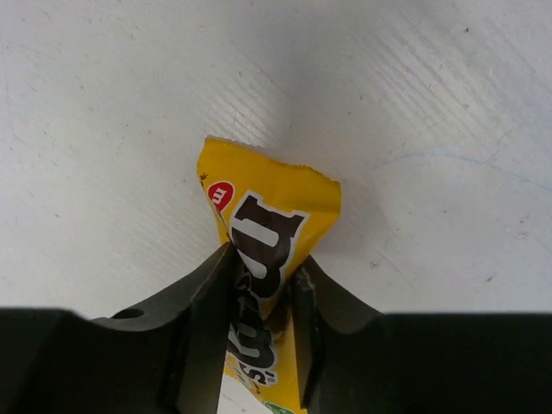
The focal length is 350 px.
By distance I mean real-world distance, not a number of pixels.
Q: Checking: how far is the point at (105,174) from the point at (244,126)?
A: About 68 millimetres.
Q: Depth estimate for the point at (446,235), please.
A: About 137 millimetres.
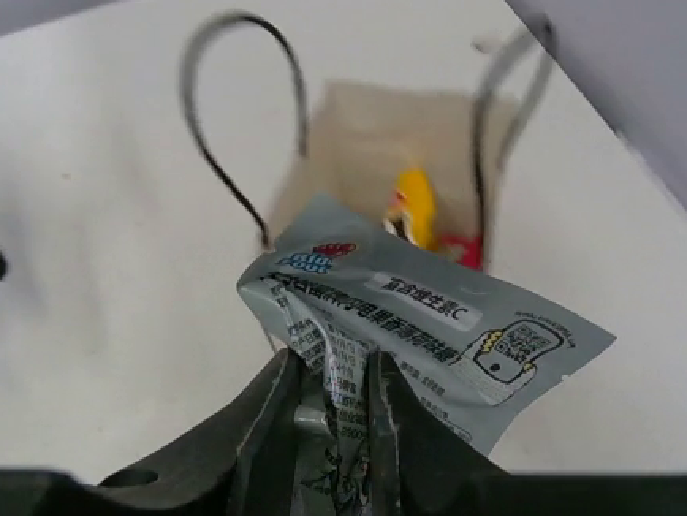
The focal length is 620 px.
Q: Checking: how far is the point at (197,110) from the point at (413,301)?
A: About 536 millimetres.
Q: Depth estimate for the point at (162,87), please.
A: About 666 millimetres.
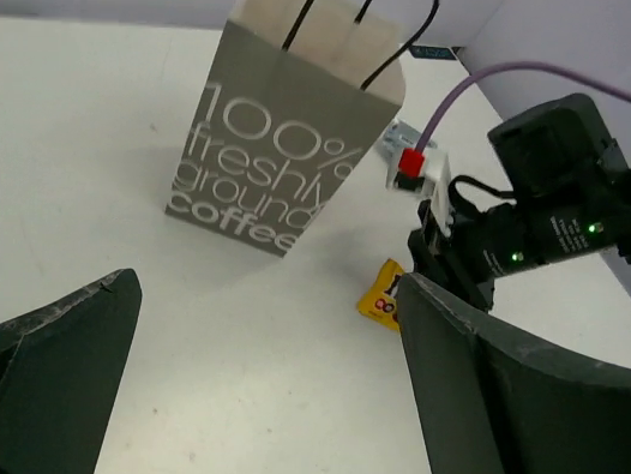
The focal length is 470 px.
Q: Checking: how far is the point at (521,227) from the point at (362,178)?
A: About 249 millimetres.
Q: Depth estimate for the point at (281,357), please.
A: About 427 millimetres.
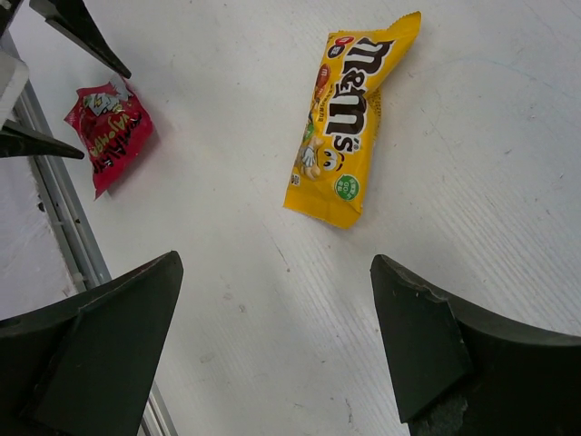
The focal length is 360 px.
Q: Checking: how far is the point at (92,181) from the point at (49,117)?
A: About 100 millimetres.
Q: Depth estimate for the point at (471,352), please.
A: About 70 millimetres.
